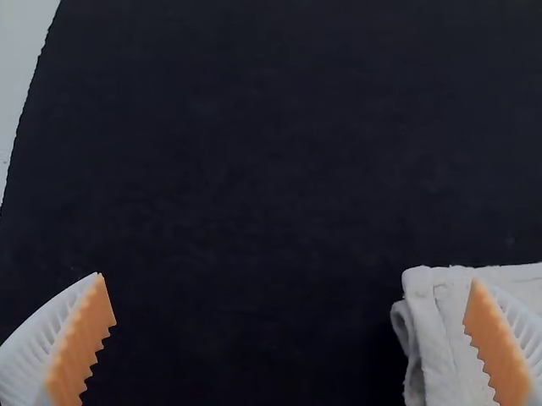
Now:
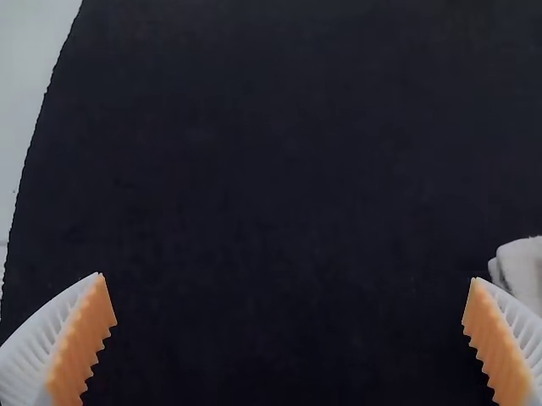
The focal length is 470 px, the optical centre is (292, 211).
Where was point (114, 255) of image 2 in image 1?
[111, 239]
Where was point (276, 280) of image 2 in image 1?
[282, 271]
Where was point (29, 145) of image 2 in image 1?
[21, 112]
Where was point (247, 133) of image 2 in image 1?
[253, 107]
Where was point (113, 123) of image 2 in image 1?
[110, 92]
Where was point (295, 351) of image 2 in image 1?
[299, 348]
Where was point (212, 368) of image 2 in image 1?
[215, 364]
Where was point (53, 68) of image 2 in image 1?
[48, 28]
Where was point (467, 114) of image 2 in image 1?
[480, 100]
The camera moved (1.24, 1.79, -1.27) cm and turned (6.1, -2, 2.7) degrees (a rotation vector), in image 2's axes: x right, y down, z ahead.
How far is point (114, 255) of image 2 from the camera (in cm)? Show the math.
In image 1: (111, 239)
Lens distortion: too large to triangulate
Estimated depth ≈ 23.0 cm
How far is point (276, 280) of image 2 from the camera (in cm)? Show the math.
In image 1: (282, 271)
Lens distortion: small
With the camera's turn undone = (282, 271) rotated by (-6.1, 2, -2.7) degrees = (302, 323)
Parallax in y = 323 - 280 = 43 px
Pixels from centre = 323 - 211 = 112 px
Depth = (focal length · move down - pixels from centre · move ahead) / parallax = (470 · 1.79 - 112 · (-1.27)) / 43 = (841.3 - (-142.24)) / 43 = 983.54 / 43 = 22.9 cm
